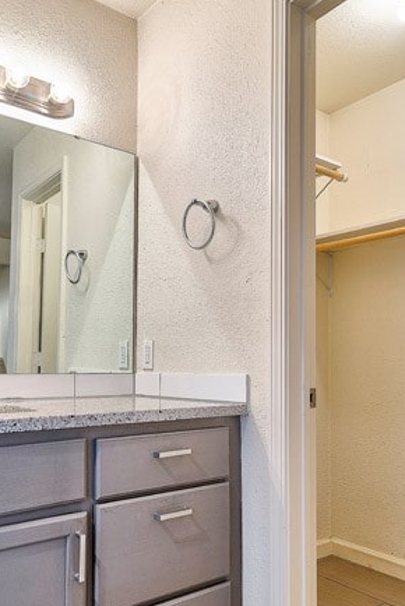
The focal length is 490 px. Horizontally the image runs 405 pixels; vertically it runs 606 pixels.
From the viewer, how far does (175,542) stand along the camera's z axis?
1256 millimetres

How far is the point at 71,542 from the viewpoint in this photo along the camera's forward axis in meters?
1.06

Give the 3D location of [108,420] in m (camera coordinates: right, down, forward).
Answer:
(-0.23, 0.29, 1.15)

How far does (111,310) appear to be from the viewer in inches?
77.4

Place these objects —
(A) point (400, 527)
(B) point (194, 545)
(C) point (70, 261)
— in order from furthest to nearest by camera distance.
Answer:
(A) point (400, 527) > (C) point (70, 261) > (B) point (194, 545)

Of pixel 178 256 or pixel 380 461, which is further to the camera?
pixel 380 461

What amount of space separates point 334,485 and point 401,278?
3.83 feet

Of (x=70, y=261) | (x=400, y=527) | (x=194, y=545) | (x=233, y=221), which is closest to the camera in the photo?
(x=194, y=545)

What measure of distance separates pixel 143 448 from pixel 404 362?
1.73 meters

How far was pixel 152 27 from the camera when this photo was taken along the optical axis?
2.13 m

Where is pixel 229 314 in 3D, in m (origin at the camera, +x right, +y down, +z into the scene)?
(0.08, 0.05, 1.58)

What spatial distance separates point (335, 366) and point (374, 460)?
1.79ft

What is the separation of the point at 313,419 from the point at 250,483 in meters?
0.27

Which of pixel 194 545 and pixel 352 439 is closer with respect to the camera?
pixel 194 545

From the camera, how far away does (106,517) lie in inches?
44.5

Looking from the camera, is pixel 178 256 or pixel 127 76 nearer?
pixel 178 256

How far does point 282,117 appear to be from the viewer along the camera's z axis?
1481 millimetres

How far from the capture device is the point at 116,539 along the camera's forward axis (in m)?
1.14

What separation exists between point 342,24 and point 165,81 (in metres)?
0.80

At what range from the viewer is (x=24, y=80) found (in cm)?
180

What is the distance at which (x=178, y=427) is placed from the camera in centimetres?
131

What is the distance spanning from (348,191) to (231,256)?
1.47m

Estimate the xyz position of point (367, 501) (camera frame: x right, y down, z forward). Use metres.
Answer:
(0.87, 1.06, 2.53)
